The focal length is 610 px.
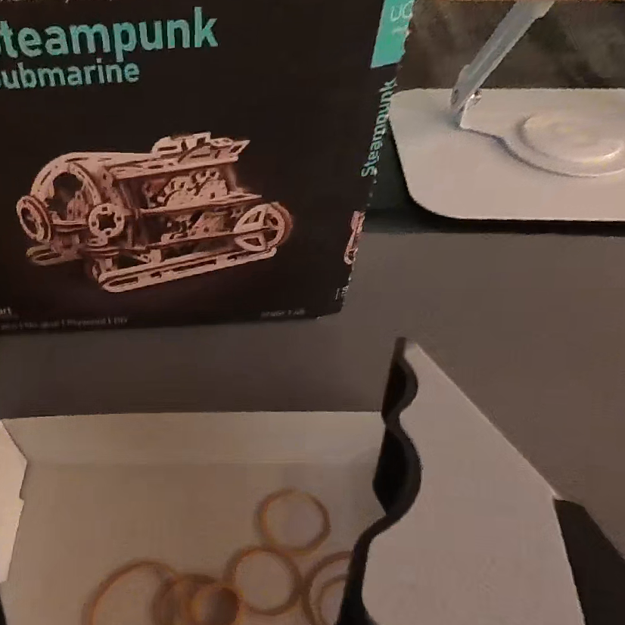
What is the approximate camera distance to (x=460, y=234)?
1.332ft

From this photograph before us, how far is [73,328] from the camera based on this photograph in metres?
0.31

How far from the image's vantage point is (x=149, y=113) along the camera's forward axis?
23.6 cm

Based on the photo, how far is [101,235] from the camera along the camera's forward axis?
0.27 metres

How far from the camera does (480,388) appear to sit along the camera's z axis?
0.32 meters
